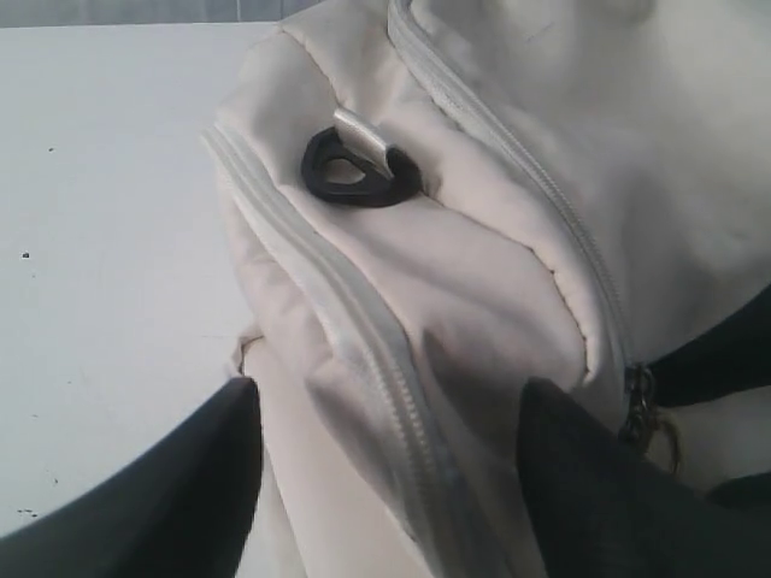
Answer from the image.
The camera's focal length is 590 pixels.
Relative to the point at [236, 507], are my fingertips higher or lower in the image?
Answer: In the image, the fingertips appear higher than the point at [236, 507].
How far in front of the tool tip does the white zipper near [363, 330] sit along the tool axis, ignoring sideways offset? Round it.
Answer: 2 centimeters forward.
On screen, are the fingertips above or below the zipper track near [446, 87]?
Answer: In the image, the fingertips are below the zipper track near [446, 87].
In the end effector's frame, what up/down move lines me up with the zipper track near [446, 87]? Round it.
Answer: You'd move 6 centimeters up.
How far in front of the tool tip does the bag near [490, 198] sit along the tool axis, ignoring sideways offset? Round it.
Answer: 7 centimeters forward.
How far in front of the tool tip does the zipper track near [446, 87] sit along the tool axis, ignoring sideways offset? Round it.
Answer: 12 centimeters forward.
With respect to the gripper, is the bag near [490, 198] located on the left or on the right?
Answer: My answer: right.
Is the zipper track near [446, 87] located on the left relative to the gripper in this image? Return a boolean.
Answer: false
